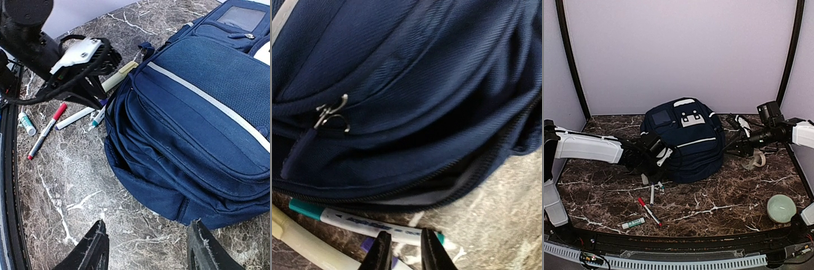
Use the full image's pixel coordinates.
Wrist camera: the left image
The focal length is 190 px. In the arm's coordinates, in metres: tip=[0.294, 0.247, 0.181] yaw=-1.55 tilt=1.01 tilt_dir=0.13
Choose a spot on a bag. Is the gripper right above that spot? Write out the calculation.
Bag: at (225, 112)
Spot straight below the gripper: (170, 237)
Gap right in the image ≈ 0.078 m
Gap up in the image ≈ 0.124 m
Image right, in the arm's axes = (cos(yaw), sin(yaw)) = (cos(-1.55), sin(-1.55)) = (0.021, -1.000)
Image up, in the arm's axes = (-sin(yaw), cos(yaw)) = (1.000, 0.021)
Move = gap right × image right + gap up × image up = 0.078 × (0.021, -1.000) + 0.124 × (1.000, 0.021) = (0.126, -0.075) m
New position = tip + move = (0.294, 0.247) + (0.126, -0.075) = (0.420, 0.172) m
Distance to move = √(0.126² + (-0.075)²) = 0.147 m
Lined up (within 0.02 m)? 0.147 ≥ 0.02, so no
